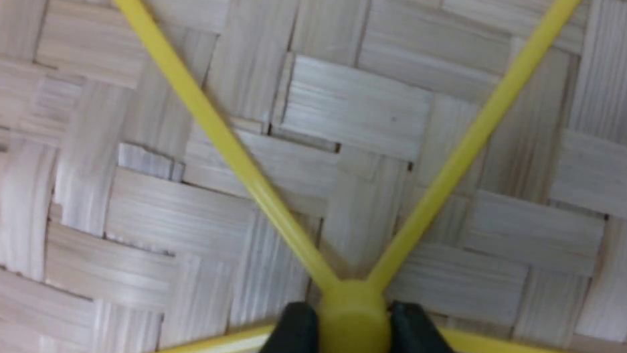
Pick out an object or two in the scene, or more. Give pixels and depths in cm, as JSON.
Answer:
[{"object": "lid", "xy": [378, 151], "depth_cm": 12.7}]

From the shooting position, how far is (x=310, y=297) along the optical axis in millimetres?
126

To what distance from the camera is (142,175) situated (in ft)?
0.42

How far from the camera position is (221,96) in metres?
0.13

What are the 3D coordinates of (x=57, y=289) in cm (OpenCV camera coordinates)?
(-5.5, 2.4, 13.2)

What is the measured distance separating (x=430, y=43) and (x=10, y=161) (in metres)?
0.09

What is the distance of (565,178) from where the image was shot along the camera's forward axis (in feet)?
0.42

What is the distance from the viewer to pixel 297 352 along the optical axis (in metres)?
0.09

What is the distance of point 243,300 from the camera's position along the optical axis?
0.418ft

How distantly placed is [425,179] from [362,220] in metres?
0.02

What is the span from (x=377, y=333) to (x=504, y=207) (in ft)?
0.13

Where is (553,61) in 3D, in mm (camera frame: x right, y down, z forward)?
(51, -24, 128)

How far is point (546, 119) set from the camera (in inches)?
5.07

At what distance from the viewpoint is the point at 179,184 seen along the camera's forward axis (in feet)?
0.42
